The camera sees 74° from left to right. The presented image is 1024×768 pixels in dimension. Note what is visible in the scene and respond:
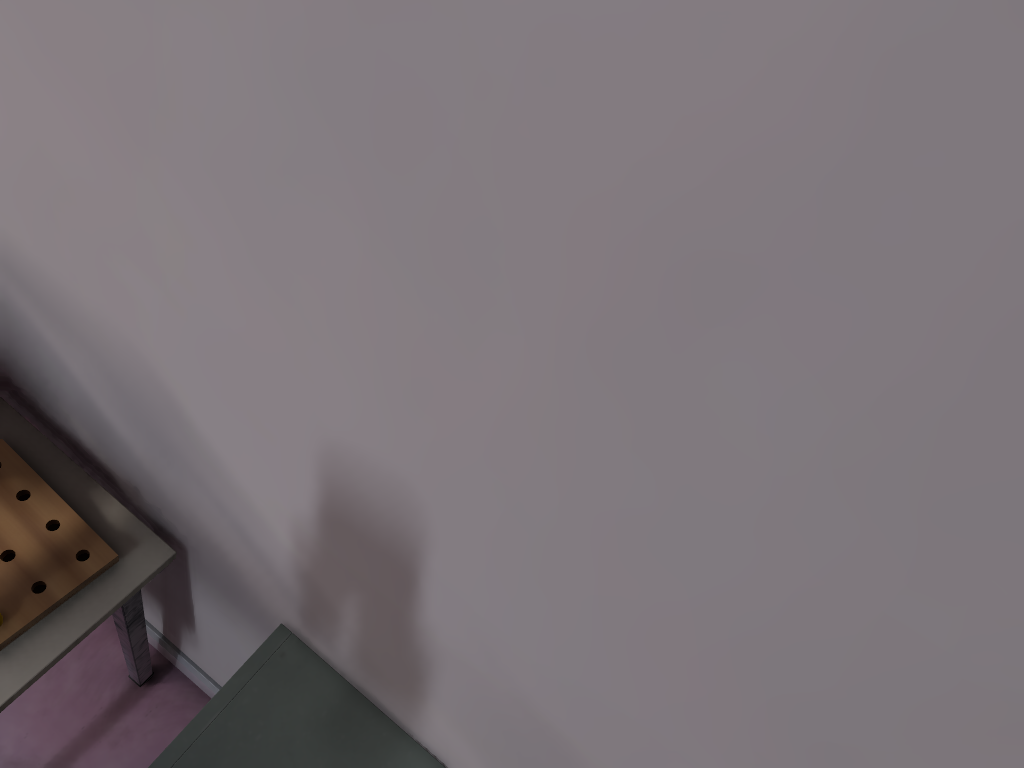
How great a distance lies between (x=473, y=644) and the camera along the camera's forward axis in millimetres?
550

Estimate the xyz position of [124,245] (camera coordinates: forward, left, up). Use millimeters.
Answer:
(467, 268, 96)

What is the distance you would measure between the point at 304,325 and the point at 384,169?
14.1 centimetres

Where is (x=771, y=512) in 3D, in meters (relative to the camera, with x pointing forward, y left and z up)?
(0.293, -0.113, -0.056)

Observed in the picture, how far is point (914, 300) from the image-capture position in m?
0.210

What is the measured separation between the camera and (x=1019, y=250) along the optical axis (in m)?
0.187

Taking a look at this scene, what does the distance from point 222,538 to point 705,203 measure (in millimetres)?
689

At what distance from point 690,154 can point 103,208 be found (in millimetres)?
406

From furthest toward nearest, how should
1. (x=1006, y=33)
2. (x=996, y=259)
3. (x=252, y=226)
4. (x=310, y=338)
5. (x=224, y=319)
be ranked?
(x=224, y=319) → (x=310, y=338) → (x=252, y=226) → (x=996, y=259) → (x=1006, y=33)

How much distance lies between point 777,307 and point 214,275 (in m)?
0.341

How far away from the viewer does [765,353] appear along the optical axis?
0.249m

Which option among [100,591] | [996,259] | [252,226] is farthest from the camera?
[100,591]

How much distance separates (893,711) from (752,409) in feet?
0.602

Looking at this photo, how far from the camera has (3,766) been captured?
1.234 metres

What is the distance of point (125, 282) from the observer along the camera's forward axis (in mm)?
500

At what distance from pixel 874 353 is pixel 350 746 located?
30.00 inches

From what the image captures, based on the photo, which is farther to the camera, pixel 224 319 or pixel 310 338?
pixel 224 319

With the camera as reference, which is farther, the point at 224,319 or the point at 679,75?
the point at 224,319

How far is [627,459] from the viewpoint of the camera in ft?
1.057

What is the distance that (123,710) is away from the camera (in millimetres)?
1344

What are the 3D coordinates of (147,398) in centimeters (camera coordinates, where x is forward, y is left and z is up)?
(61.7, 33.3, -1.3)

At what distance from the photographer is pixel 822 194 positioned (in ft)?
0.676

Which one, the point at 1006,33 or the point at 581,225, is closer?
the point at 1006,33
